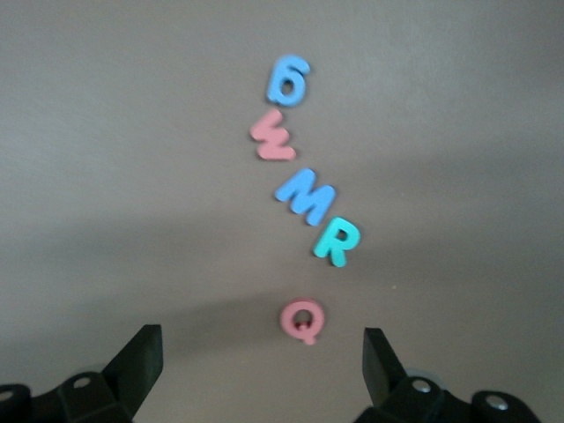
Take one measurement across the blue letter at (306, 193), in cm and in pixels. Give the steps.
Actual size ≈ 3.5 cm
Endpoints: (289, 180), (327, 210)
Apparent size = √((327 − 289)² + (210 − 180)²) = 48 px
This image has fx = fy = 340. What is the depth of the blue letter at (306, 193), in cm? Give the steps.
Distance from the camera = focal length × actual size / apparent size = 340 × 3.5 / 48 = 24.8 cm
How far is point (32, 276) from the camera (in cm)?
25.8
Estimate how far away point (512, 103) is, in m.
0.248
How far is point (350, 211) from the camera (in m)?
0.258
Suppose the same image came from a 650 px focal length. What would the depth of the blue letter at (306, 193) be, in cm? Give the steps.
Distance from the camera = focal length × actual size / apparent size = 650 × 3.5 / 48 = 47.4 cm
